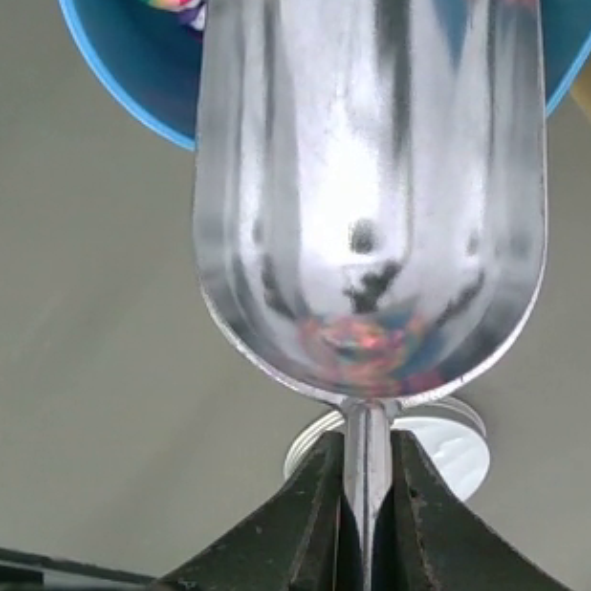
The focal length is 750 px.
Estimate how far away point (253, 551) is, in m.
0.08
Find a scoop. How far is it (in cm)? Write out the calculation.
Location: (372, 218)
Edges: (197, 269), (537, 287)
Size in pixels = √((537 − 197)² + (287 − 269)²) = 340 px
Real size ≈ 4.7 cm
Depth = focal length × real size / size in pixels = 750 × 4.7 / 340 = 10.4 cm
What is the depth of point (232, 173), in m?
0.10
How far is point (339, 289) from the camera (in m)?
0.10
